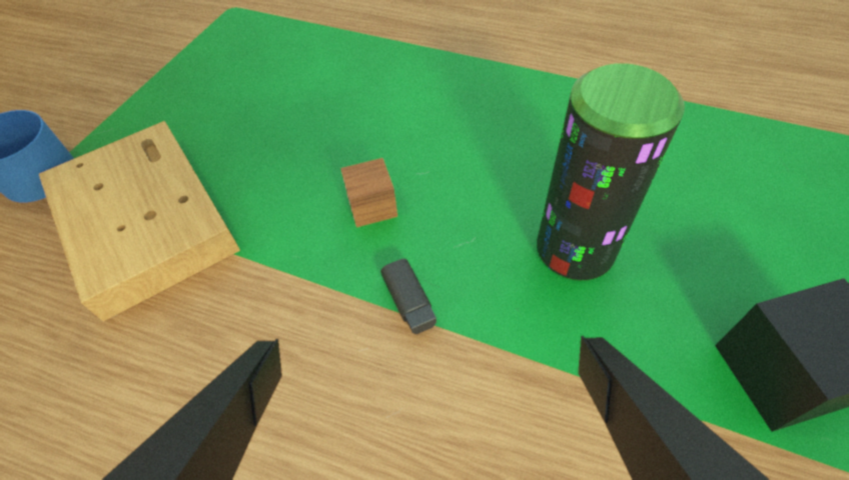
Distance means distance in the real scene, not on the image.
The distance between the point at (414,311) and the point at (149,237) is 0.185 m.
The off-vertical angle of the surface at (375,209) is 0 degrees.
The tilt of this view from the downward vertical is 36 degrees.
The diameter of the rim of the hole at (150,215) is 0.009 m.
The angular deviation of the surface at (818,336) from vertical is 90 degrees.
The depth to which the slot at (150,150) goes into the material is 0.008 m.
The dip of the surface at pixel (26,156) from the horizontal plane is 90 degrees.
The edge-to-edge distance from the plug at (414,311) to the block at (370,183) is 0.046 m.
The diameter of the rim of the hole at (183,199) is 0.007 m.
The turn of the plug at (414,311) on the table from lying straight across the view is 66 degrees.
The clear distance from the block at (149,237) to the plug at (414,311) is 0.106 m.
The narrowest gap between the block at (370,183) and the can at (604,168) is 0.101 m.
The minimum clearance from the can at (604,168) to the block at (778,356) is 0.074 m.
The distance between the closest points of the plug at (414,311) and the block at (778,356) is 0.168 m.
